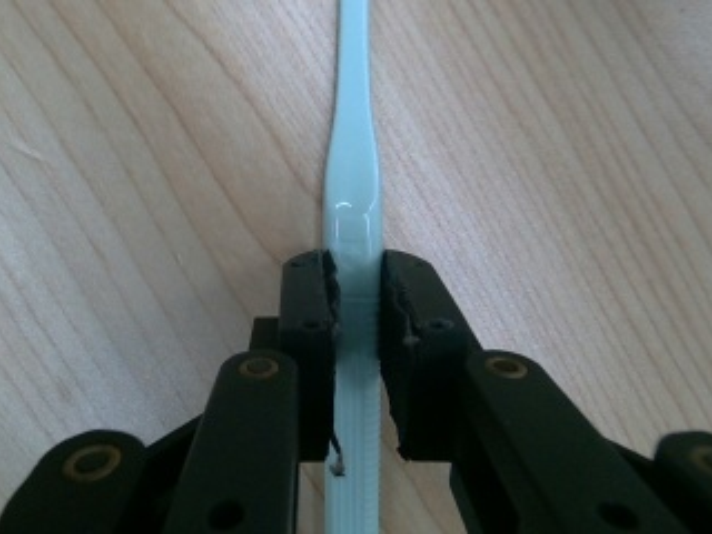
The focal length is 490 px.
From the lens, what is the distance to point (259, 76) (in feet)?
0.33

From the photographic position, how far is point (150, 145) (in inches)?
3.98

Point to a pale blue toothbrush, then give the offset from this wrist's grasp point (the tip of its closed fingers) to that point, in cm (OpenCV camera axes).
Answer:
(352,210), offset (0.0, -1.8, -1.1)

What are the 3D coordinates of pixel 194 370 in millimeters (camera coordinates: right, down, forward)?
(-37, 24, 109)

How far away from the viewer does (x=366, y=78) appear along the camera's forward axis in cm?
10.4

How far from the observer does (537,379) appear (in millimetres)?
70

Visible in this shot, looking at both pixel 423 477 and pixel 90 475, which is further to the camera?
pixel 423 477

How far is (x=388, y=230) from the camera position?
10.2 cm

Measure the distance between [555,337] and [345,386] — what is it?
0.181 feet

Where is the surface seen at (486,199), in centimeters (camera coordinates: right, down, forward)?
(2.9, -1.5, 11.2)

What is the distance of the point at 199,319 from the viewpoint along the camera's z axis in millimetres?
108

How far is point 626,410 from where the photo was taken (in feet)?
0.41

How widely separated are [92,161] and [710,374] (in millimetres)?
154

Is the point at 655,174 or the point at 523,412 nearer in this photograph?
the point at 523,412

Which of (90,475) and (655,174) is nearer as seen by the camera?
(90,475)

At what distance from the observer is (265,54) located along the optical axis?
101 millimetres

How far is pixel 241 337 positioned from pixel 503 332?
61mm

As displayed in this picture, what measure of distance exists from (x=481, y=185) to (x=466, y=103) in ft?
0.06
